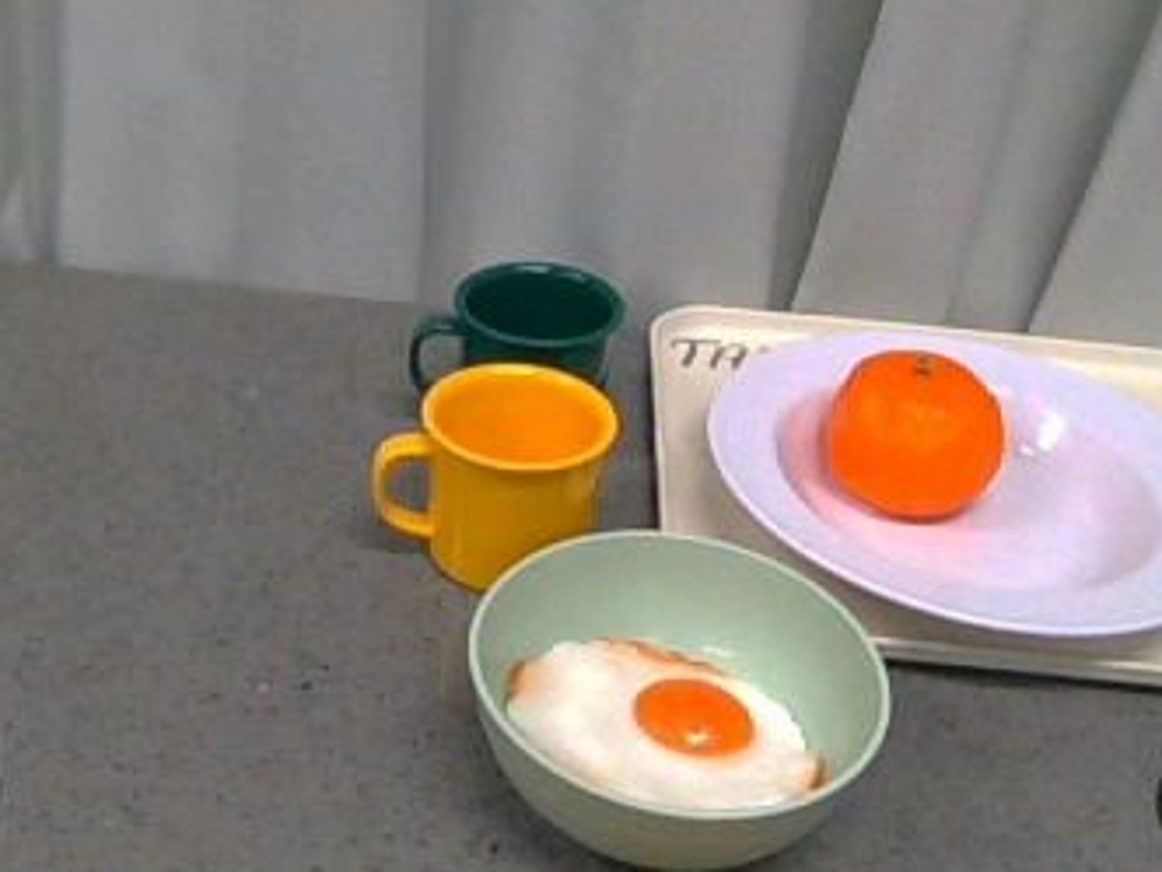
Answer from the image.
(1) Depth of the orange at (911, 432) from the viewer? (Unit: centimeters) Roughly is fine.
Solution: ~58 centimeters
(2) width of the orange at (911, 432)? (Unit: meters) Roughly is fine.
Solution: ~0.07 meters
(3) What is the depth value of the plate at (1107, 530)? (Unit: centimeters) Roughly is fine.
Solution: ~61 centimeters
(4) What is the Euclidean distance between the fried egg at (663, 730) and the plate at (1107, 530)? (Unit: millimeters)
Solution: ~272 millimeters
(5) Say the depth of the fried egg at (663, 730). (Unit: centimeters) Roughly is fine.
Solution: ~46 centimeters
